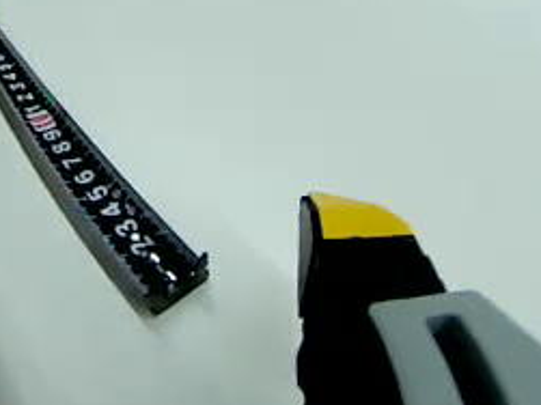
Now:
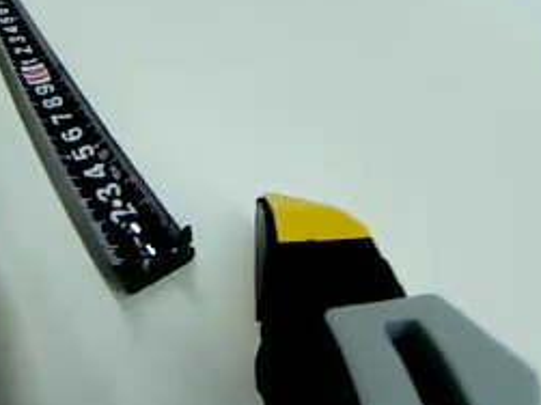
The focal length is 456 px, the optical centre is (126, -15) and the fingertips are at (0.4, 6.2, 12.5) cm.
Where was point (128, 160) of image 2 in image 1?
[140, 197]
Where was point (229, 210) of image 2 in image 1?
[234, 237]
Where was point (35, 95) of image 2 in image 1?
[44, 141]
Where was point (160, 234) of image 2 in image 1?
[178, 261]
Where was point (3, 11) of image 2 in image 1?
out of view
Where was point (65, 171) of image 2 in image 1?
[84, 211]
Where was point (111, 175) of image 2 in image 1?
[126, 212]
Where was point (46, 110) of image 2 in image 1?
[56, 156]
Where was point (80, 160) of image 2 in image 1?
[96, 200]
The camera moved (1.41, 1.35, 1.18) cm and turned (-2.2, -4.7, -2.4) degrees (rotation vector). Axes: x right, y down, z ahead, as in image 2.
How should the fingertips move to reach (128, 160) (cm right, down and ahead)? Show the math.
Same point in image 1: (140, 197)
Lens distortion: significant, but it mostly cancels in the depth
With the camera's turn undone = (140, 197) rotated by (2.2, 4.7, 2.4) degrees = (169, 178)
Disparity in x = 169 − 128 = 41 px
Pixels from centre = 169 − 126 = 43 px
Depth = (focal length × move right − pixels from centre × move ahead) / disparity = (456 × 1.41 − 43 × 1.18) / 41 = (642.96 − 50.74) / 41 = 592.22 / 41 = 14.4 cm
Right of the camera ≈ 0.1 cm
Down from the camera ≈ 5.8 cm
Offset = (right, down, depth) − fingertips = (0.1, 5.8, 14.4) − (0.4, 6.2, 12.5) = (-0.3, -0.4, 1.9) cm
Would closing now pinch that exact spot? no
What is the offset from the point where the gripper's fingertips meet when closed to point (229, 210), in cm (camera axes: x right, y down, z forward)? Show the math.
Same point in image 1: (234, 237)
Lens distortion: too large to triangulate
Depth by eye ≈ 13.5 cm
Right of the camera ≈ 3.4 cm
Down from the camera ≈ 7.4 cm
Offset = (right, down, depth) − fingertips = (3.4, 7.4, 13.5) − (0.4, 6.2, 12.5) = (3.0, 1.2, 1.0) cm
Would closing now pinch that exact spot? maybe
